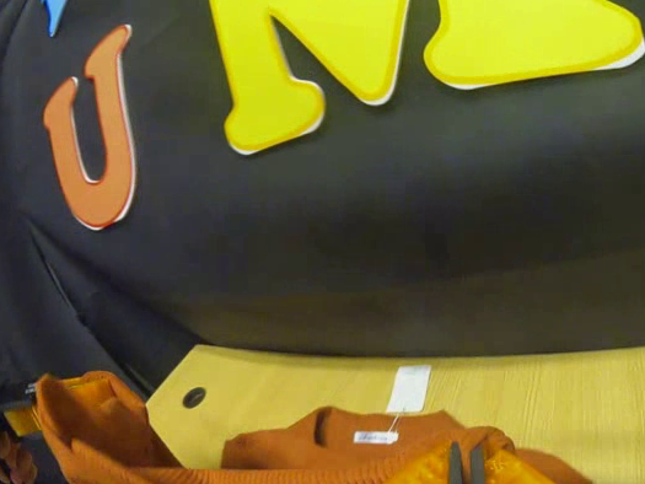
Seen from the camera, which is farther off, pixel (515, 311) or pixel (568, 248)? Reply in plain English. Pixel (515, 311).
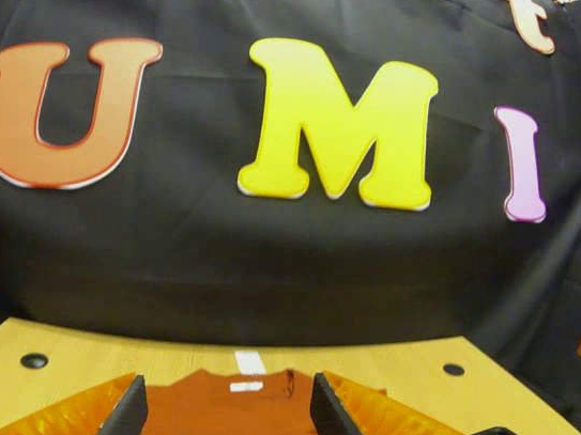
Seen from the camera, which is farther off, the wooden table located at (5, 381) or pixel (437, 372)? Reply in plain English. Pixel (437, 372).
